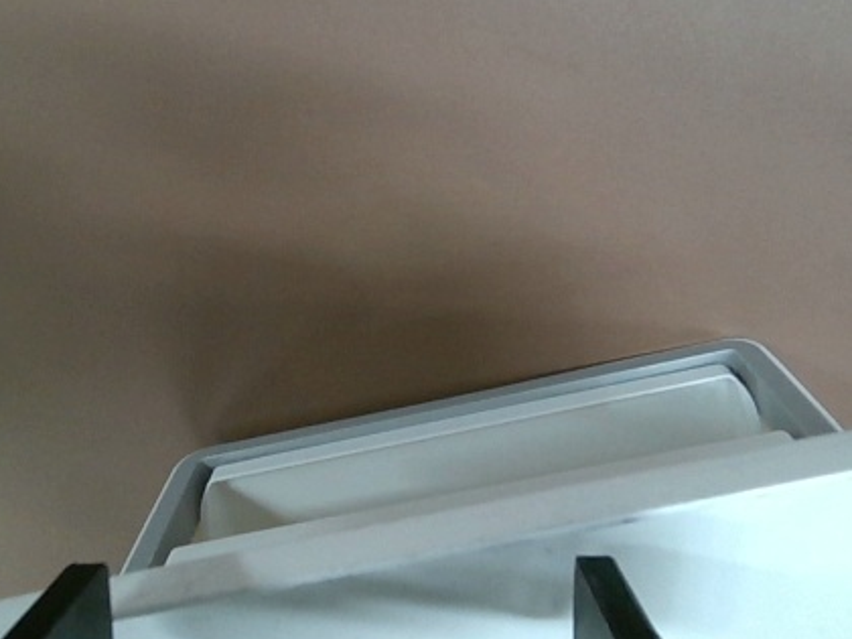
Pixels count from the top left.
Question: Is the drawer near (552, 637) left or right of the robot hand?
[A] left
[B] right
Answer: [B]

Question: Forward distance along the gripper's pointing direction, fingertips to the drawer near (552, 637) (inches)?
Answer: 0.2 in

Question: image from the wrist: is it up or down to get on the drawer near (552, 637)
[A] down
[B] up
Answer: [A]

